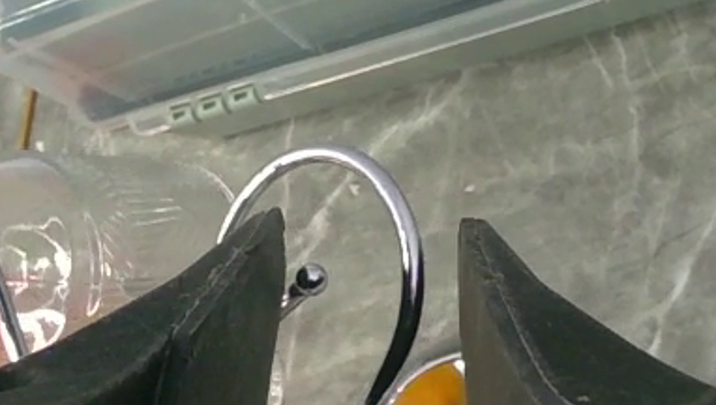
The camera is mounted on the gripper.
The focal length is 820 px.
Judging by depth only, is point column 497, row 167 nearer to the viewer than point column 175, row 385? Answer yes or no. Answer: No.
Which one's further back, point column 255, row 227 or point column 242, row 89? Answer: point column 242, row 89
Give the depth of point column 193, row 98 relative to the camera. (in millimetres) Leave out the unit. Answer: 451
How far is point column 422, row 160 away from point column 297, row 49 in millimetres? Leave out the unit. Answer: 127
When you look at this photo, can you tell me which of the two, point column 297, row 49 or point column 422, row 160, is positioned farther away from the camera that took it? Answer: point column 422, row 160
